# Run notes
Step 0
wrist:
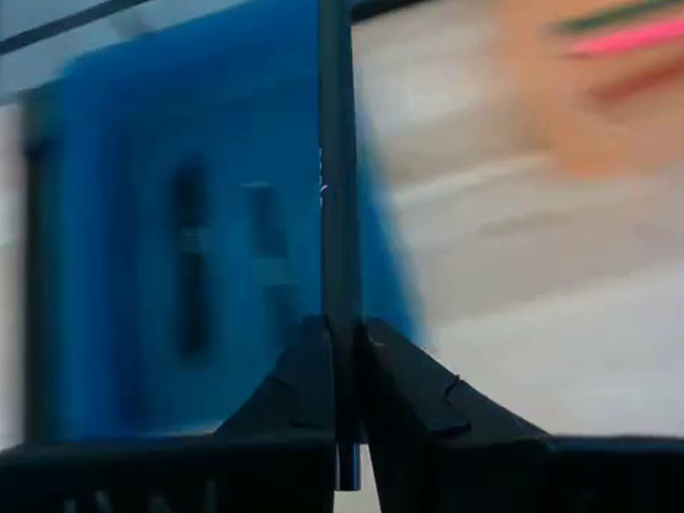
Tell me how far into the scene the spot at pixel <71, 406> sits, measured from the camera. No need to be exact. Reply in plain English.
I'd estimate 0.24 m.
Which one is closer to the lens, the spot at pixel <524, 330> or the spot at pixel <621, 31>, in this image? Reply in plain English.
The spot at pixel <524, 330> is nearer.
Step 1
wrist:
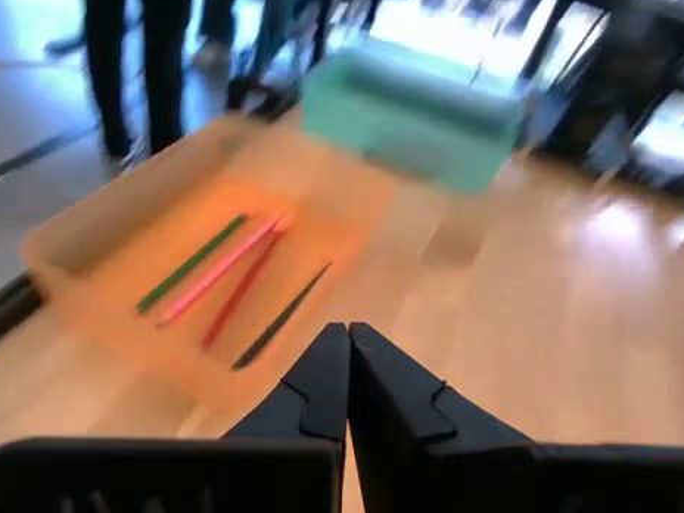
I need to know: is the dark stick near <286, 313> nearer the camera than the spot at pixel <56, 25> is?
Yes.
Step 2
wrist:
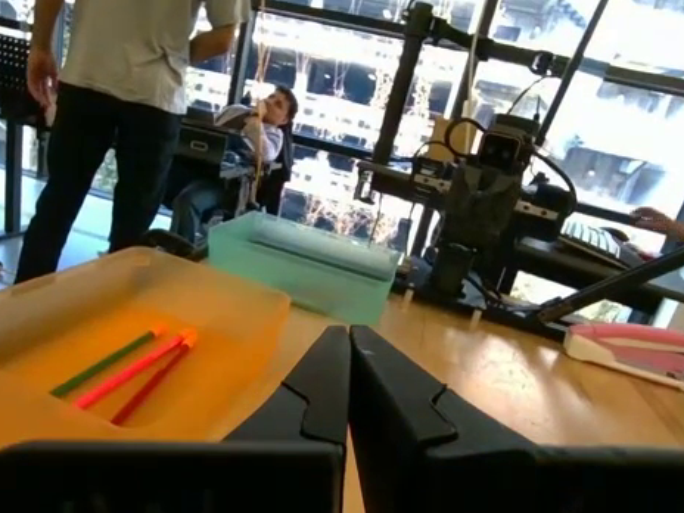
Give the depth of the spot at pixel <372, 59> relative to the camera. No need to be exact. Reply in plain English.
It's about 2.99 m away.
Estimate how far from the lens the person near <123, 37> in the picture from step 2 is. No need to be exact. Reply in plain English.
Approximately 1.44 m.
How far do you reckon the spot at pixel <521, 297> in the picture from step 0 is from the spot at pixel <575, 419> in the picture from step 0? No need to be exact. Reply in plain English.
They're about 0.07 m apart.
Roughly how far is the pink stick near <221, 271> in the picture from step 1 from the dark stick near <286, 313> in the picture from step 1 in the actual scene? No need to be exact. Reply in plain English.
Looks like 0.07 m.
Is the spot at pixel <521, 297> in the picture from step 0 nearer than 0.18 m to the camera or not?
No.
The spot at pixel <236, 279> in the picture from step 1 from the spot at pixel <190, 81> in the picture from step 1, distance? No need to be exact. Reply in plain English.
Straight line: 2.57 m.
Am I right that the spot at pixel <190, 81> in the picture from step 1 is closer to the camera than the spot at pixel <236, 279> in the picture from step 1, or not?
No.
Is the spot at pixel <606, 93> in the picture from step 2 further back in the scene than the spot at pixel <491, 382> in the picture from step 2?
Yes.
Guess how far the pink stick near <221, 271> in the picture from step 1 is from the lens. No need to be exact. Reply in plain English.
Maybe 0.40 m.
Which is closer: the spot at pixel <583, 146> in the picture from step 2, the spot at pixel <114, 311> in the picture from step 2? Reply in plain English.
The spot at pixel <114, 311> in the picture from step 2 is nearer.
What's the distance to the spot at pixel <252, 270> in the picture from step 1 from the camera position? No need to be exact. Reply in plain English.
About 0.41 m.
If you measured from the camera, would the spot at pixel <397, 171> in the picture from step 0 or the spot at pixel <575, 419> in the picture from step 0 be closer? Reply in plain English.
The spot at pixel <575, 419> in the picture from step 0.
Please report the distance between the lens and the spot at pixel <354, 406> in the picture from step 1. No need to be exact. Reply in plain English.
The camera is 0.09 m from the spot at pixel <354, 406> in the picture from step 1.
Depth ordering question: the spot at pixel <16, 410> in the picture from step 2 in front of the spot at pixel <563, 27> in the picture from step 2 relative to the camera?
Yes.
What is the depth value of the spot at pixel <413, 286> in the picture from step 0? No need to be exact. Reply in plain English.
About 0.30 m from the camera.
